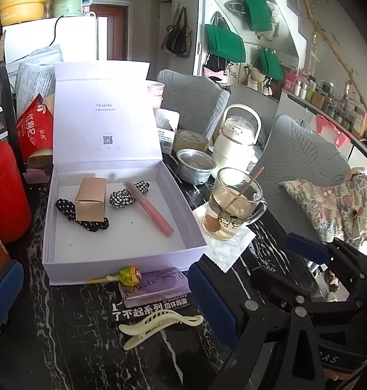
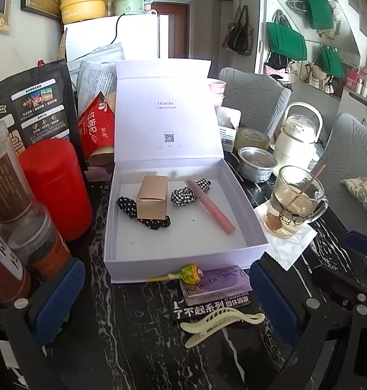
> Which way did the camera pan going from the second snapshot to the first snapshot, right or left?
right
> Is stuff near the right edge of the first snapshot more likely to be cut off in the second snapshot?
yes
